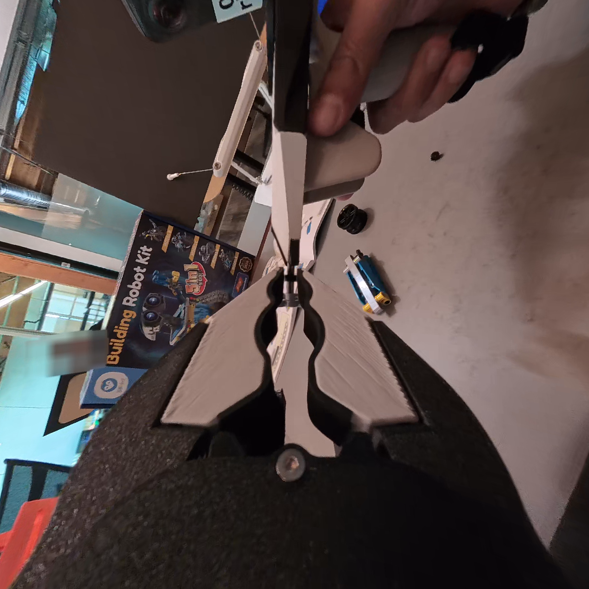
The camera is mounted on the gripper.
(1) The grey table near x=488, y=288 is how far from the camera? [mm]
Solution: 183 millimetres
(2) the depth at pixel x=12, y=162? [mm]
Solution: 3275 millimetres
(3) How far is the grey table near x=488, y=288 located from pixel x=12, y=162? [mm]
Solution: 5034 millimetres
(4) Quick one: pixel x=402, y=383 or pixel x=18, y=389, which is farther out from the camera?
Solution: pixel x=18, y=389
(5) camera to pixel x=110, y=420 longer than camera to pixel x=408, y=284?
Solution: no
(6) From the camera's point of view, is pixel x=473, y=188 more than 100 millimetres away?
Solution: yes
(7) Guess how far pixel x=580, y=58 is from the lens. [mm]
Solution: 173 millimetres
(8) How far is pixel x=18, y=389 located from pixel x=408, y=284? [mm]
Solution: 4757 millimetres
